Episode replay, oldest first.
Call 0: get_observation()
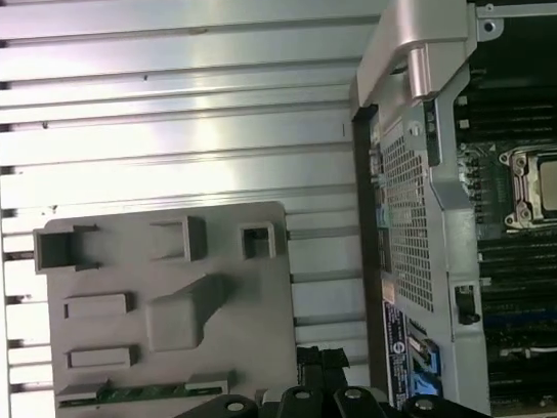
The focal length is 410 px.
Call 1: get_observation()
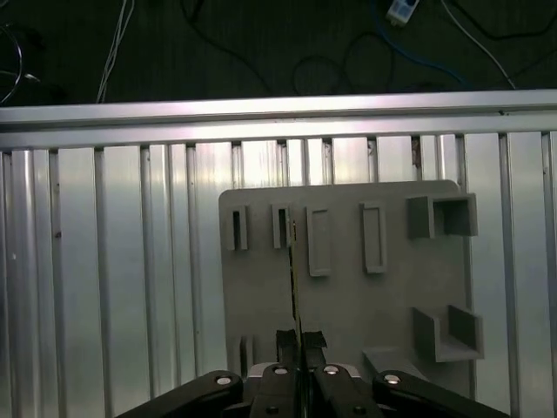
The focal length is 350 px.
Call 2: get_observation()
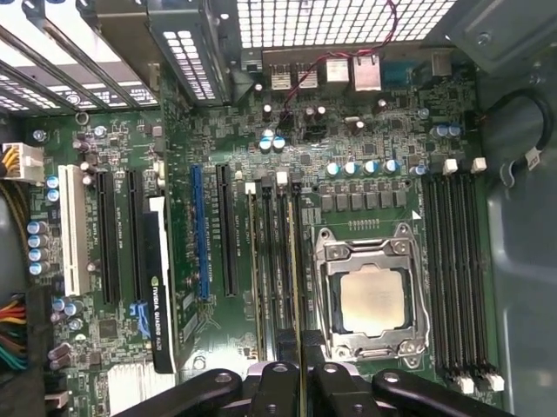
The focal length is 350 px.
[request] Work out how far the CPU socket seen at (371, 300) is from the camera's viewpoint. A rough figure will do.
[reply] 24 cm
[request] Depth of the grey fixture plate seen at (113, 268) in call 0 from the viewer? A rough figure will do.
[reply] 37 cm
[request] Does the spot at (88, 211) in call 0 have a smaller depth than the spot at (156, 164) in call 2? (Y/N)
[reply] N
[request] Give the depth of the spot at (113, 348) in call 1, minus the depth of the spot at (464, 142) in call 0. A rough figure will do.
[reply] -6 cm
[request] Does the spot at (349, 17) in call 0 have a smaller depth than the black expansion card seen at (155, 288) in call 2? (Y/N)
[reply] N
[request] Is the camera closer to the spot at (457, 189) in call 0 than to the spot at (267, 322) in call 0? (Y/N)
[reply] Y
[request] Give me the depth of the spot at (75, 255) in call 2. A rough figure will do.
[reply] 22 cm
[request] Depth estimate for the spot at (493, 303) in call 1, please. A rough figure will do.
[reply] 30 cm
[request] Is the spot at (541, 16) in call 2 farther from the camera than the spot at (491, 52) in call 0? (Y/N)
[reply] N
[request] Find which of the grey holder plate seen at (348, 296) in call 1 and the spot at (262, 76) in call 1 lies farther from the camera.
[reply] the spot at (262, 76) in call 1
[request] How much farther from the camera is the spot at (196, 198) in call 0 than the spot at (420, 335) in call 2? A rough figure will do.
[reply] 14 cm
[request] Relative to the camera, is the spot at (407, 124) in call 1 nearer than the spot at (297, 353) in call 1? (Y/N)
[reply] N
